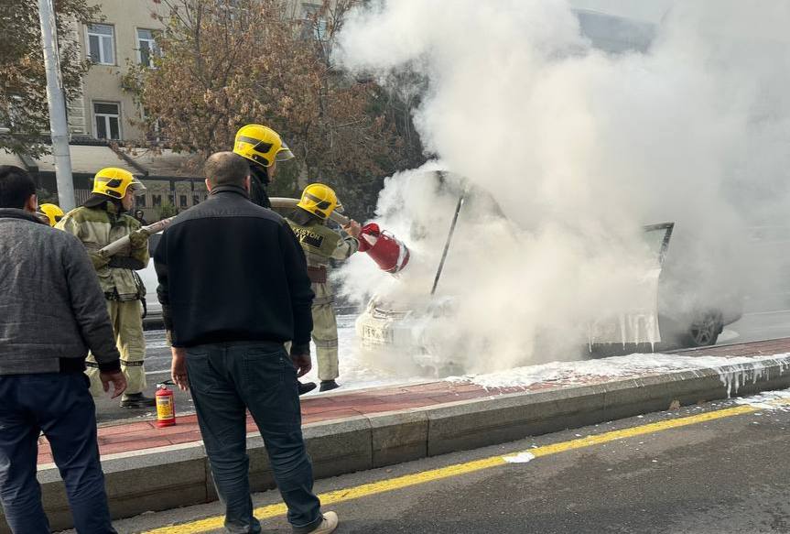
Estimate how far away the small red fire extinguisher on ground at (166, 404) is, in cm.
402.3
